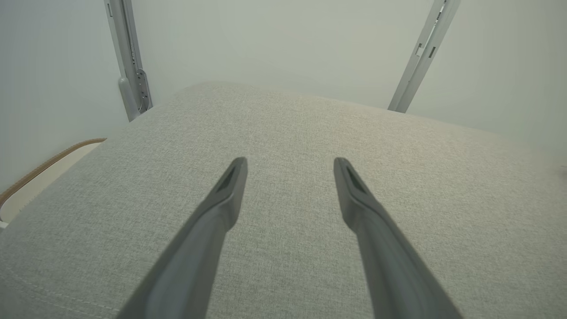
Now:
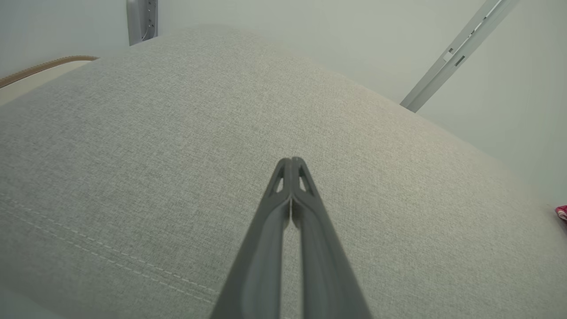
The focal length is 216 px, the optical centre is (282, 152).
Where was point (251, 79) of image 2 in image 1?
[236, 127]
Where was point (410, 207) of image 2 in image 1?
[410, 209]
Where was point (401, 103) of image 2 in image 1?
[388, 107]
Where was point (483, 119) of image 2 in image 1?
[474, 98]
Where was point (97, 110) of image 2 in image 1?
[105, 192]
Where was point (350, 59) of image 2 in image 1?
[328, 78]
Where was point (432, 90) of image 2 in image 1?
[414, 85]
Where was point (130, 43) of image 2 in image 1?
[128, 118]
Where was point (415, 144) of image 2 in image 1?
[405, 144]
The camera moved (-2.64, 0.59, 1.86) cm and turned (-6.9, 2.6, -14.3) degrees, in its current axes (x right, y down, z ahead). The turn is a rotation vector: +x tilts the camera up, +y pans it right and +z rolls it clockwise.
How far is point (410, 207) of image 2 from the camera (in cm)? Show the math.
Match in image 1: (410, 209)
Lens distortion: small
With the camera's turn undone = (410, 209) rotated by (6.9, -2.6, 14.3) degrees = (380, 208)
Parallax in x = 380 - 410 = -30 px
Pixels from centre = 380 - 282 = 98 px
Depth = (focal length · move right - pixels from centre · move ahead) / parallax = (216 · (-2.64) - 98 · 1.86) / (-30) = (-570.24 - 182.28) / (-30) = -752.52 / (-30) = 25.1 cm
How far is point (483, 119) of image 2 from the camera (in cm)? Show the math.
Match in image 1: (474, 98)
Lens distortion: too large to triangulate
Depth ≈ 74.9 cm
